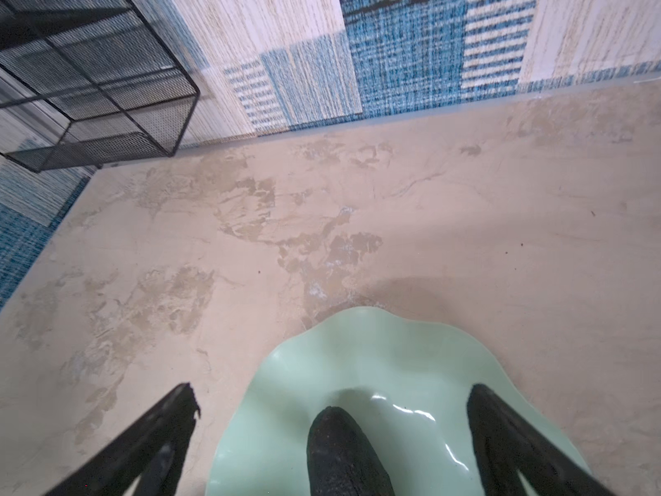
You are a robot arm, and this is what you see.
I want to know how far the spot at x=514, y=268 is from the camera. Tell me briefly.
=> 25.8 centimeters from the camera.
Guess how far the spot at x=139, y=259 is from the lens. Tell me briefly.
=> I'd estimate 42.9 centimeters.
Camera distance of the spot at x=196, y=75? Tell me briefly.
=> The camera is 44.2 centimeters from the spot at x=196, y=75.
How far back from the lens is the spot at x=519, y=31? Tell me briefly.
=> I'd estimate 32.3 centimeters.
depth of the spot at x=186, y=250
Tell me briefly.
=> Looks like 40.4 centimeters.
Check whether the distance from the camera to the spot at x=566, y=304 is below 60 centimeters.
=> yes
